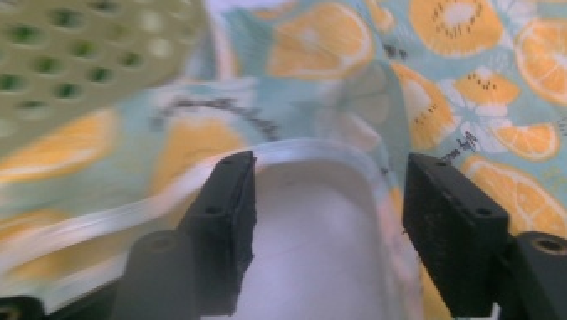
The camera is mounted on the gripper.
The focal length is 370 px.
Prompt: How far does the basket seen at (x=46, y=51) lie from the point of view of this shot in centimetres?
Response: I'd say 14.2 cm.

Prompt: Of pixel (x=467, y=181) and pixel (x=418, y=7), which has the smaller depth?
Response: Pixel (x=467, y=181), it seems.

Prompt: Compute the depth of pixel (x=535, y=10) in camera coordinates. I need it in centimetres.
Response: About 18.5 cm.

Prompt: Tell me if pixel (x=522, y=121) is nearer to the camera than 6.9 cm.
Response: nope

